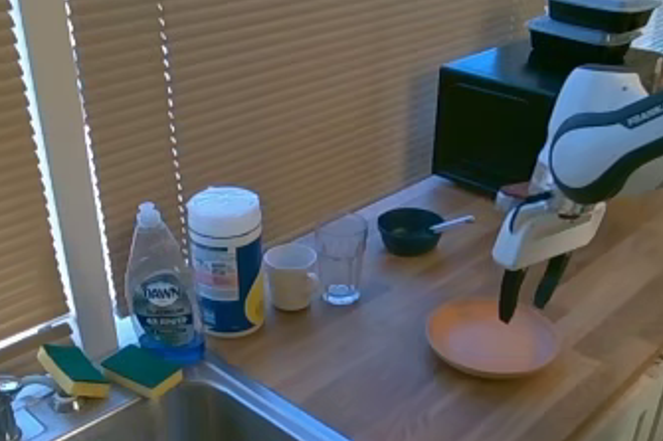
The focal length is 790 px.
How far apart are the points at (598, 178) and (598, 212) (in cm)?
25.7
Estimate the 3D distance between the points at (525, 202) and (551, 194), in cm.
4.5
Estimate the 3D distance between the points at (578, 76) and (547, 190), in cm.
14.2
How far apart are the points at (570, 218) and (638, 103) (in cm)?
23.5
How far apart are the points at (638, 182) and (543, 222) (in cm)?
14.7
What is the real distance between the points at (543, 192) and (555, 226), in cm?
5.6
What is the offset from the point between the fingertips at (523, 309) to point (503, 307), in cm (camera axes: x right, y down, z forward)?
-3.8, -0.4, -3.7
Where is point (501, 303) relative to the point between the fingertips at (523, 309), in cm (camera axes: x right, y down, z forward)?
-4.0, -0.9, -3.6
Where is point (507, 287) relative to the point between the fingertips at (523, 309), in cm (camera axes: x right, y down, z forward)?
-3.8, -3.1, -5.6
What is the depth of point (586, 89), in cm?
93.2
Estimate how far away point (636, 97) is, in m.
0.91
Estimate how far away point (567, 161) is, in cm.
85.9
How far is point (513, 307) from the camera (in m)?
1.07
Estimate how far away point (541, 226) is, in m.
1.00
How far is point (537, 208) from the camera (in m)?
1.00
